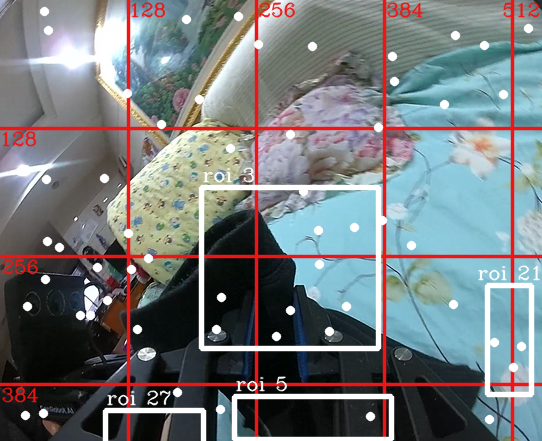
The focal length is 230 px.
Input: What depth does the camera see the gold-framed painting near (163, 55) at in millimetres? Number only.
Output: 853
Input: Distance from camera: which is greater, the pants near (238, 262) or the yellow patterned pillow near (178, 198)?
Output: yellow patterned pillow
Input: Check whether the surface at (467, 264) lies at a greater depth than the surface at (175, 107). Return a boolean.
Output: False
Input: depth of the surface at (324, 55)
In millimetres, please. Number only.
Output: 397
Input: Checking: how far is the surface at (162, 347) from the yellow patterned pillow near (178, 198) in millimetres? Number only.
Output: 586
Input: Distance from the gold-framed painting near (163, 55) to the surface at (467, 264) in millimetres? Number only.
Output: 1331
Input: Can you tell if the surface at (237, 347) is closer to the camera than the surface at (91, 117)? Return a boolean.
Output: True
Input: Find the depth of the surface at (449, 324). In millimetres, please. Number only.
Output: 132
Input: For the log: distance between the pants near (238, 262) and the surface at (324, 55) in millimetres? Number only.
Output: 485
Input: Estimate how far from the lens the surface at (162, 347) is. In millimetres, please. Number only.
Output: 125
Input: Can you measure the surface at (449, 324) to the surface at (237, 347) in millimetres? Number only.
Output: 172
